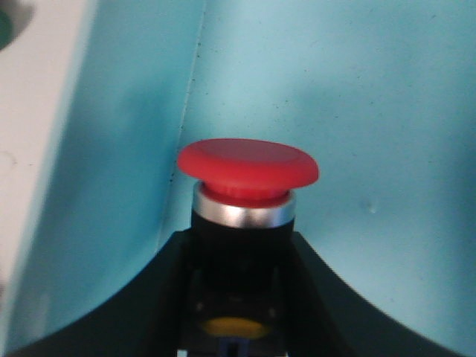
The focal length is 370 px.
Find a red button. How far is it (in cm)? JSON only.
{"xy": [247, 169], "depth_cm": 9.0}
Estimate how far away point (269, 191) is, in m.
0.096
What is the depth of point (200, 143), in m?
0.107
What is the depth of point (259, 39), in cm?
22.2
